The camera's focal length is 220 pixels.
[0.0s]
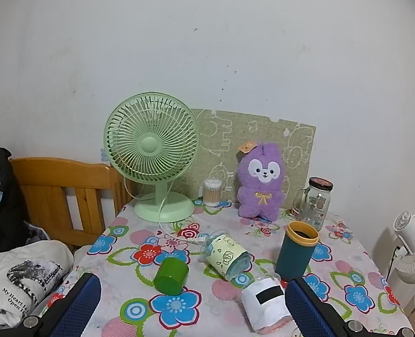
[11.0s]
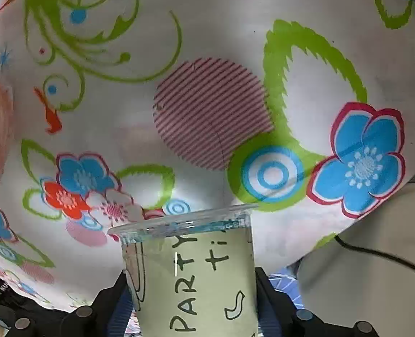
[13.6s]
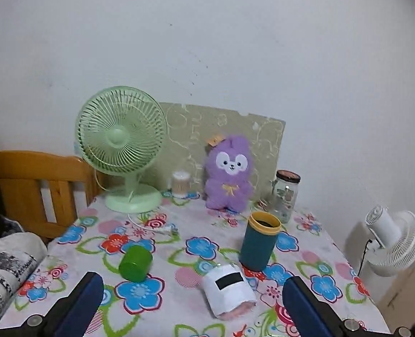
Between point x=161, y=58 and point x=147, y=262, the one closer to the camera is point x=147, y=262.
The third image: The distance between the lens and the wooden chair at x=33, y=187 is 66.7 cm.
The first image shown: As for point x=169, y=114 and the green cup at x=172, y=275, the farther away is point x=169, y=114.
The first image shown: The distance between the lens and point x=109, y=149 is 48.0 cm.
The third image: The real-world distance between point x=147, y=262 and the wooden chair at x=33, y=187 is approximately 66.2 cm.
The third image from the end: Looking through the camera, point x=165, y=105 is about 46.0 cm away.
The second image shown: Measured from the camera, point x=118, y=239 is 16.0 cm away.
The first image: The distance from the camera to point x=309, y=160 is 67.2 cm.
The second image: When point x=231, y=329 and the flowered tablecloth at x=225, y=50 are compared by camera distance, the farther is the flowered tablecloth at x=225, y=50.
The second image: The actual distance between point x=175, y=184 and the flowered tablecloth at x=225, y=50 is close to 8.0 cm.
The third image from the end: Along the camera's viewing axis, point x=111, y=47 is 60.1 cm out.
